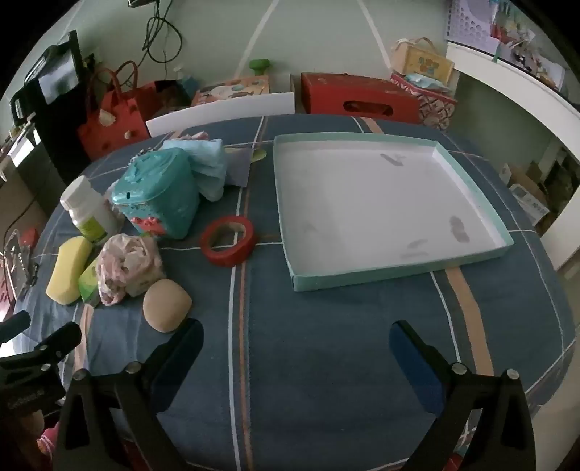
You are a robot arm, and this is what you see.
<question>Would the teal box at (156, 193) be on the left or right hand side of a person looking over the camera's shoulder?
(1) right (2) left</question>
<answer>(2) left</answer>
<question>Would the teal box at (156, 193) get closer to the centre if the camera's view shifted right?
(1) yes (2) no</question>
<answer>(2) no</answer>
